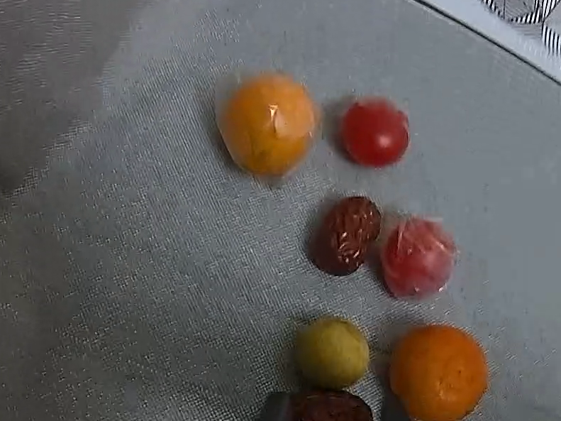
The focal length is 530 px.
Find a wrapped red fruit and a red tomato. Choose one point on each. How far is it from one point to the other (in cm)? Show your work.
Wrapped red fruit: at (418, 258), depth ≈ 19.9 cm
Red tomato: at (374, 133), depth ≈ 21.3 cm
Difference across the image ≈ 5.4 cm
Depth difference = 21.3 - 19.9 = 1.4 cm
Straight-line distance = √(difference across the image² + depth difference²) = √(5.4² + 1.4²) = 5.6 cm
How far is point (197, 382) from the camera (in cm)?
18.0
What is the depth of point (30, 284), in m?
0.17
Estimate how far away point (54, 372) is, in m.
0.16
